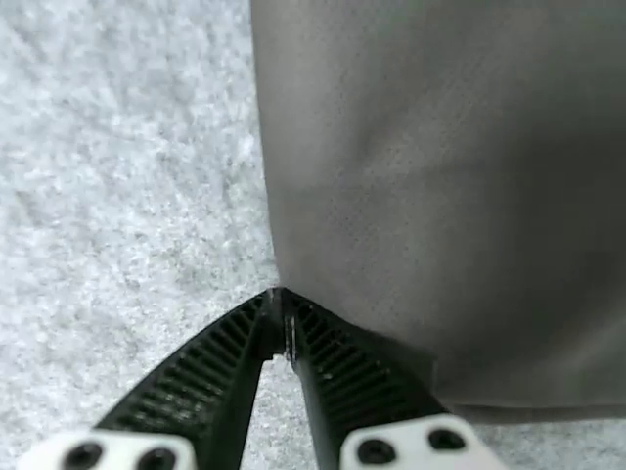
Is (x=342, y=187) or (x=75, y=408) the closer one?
(x=342, y=187)

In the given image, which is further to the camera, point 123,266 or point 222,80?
point 123,266

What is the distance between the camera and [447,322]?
0.424 ft

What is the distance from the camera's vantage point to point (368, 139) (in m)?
0.104

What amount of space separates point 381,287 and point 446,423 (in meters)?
0.049

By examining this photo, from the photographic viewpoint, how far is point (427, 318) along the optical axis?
12.9 cm

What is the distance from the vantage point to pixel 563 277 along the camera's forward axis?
0.121 metres

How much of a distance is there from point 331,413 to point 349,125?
6.1cm

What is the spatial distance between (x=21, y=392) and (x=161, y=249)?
0.255ft

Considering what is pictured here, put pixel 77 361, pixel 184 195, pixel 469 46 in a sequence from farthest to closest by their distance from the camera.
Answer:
1. pixel 77 361
2. pixel 184 195
3. pixel 469 46

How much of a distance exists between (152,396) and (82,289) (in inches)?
2.21

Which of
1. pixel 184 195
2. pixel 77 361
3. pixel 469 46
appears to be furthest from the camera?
pixel 77 361

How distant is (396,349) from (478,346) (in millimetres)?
24

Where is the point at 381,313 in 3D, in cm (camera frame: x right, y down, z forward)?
(2.3, 2.4, 12.9)

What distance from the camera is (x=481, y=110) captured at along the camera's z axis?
0.101 meters

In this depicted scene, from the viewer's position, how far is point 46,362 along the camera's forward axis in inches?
5.61

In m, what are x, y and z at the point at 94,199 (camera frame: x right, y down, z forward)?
(-0.054, -0.008, 0.117)

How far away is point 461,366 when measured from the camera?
137 millimetres

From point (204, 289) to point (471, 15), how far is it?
0.313 ft

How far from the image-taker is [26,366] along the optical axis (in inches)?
5.65

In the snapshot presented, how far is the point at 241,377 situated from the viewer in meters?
0.098

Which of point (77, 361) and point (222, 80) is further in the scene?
point (77, 361)

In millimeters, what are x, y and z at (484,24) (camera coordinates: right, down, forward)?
(38, -42, 92)
